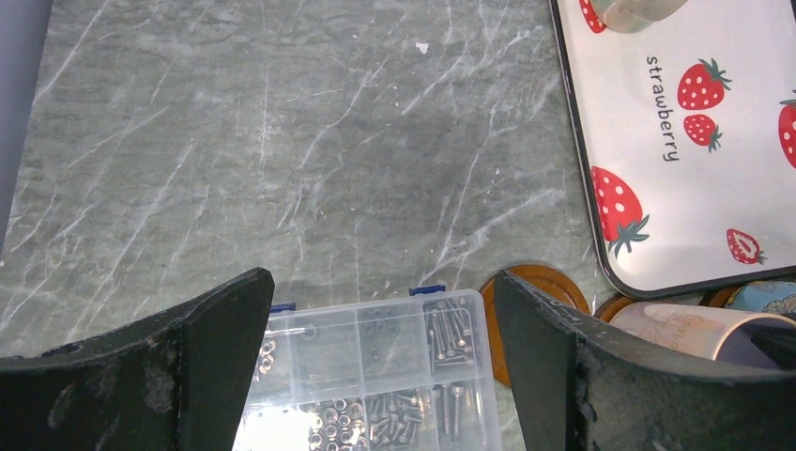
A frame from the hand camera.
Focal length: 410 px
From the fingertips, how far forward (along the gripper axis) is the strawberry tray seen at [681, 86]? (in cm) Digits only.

28.6

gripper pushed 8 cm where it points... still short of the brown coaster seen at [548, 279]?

yep

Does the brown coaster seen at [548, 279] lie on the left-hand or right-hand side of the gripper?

right

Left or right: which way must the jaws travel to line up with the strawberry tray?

right

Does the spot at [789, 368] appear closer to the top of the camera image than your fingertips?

nope

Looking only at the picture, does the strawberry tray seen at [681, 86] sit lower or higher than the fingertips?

higher

